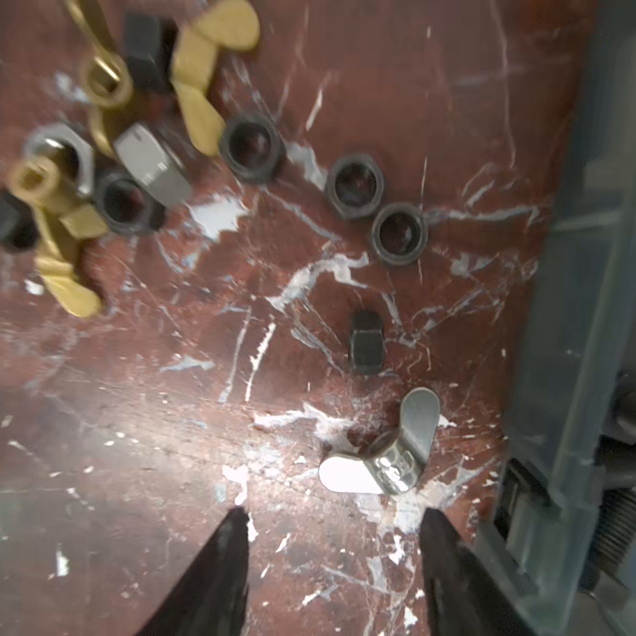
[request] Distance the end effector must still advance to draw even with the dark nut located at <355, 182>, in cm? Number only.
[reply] 8.2
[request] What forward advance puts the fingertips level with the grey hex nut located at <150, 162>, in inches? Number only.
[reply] 2.4
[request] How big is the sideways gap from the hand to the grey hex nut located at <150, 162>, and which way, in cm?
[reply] 6.0 left
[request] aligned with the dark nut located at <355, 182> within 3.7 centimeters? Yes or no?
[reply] No.
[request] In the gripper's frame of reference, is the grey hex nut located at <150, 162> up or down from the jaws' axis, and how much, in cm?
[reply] 7.9 up
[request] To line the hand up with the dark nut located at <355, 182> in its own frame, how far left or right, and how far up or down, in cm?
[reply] 0.7 right, 7.0 up
